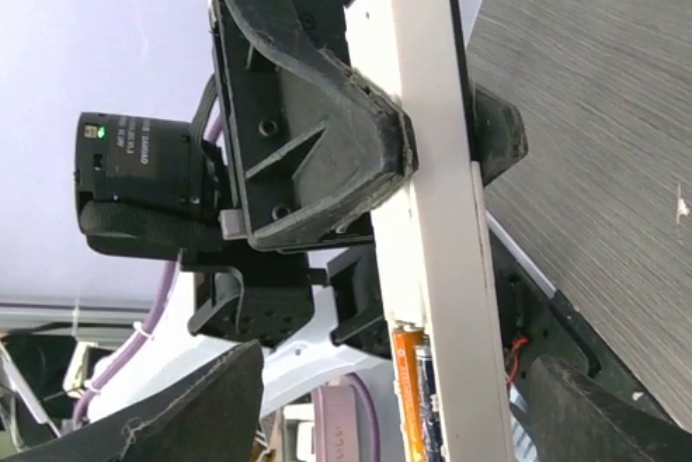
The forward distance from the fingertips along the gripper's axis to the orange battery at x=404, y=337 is 13 millimetres.
